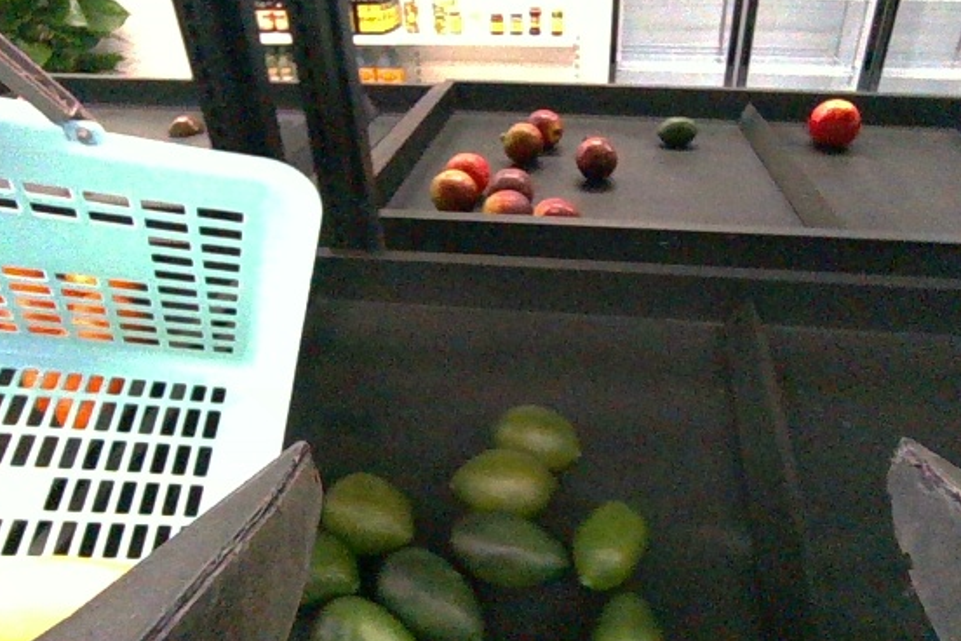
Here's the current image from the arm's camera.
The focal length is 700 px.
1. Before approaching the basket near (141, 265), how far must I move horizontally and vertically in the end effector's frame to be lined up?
It's 25.4cm to the left and 12.5cm down.
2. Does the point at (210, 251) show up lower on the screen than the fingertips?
No.
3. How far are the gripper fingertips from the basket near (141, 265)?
41.9cm, roughly.
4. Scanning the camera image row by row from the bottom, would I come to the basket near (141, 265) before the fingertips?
No.
